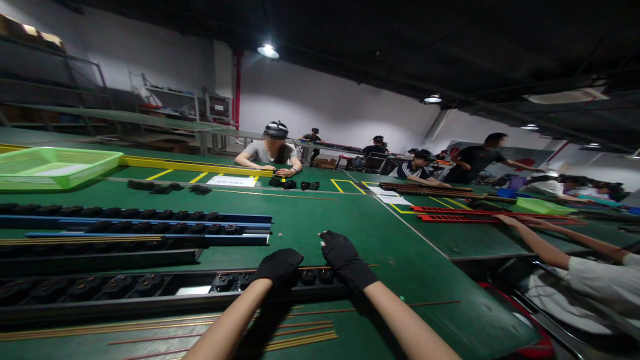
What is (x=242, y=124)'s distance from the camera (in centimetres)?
620.2

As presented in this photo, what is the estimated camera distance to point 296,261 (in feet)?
1.159

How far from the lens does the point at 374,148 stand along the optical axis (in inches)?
142.90

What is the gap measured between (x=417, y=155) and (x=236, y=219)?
2.169 m

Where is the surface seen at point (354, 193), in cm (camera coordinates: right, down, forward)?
(21.0, 12.7, 107.8)

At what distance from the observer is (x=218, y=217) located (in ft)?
1.705

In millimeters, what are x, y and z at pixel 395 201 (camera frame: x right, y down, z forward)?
(489, 200, 1061)

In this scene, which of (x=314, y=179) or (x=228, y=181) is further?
(x=314, y=179)

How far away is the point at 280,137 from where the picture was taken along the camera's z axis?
137.3 centimetres

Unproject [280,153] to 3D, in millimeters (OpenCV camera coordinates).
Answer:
(-413, -331, 1493)

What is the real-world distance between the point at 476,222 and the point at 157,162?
74.40 inches

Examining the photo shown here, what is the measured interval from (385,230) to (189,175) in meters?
1.489

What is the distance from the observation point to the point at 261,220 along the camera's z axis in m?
0.578

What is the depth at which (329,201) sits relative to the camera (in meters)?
0.917

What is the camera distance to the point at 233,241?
458 millimetres

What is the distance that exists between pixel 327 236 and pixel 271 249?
0.651 feet

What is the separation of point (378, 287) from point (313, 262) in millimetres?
206

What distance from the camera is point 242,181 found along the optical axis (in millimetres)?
946

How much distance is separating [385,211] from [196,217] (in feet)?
2.772
